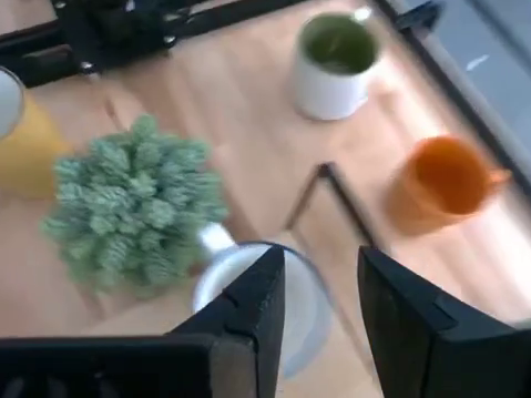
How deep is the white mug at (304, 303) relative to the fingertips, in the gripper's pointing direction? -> 0.102 m
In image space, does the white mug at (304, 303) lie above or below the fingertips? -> below
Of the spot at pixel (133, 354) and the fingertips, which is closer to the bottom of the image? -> the spot at pixel (133, 354)
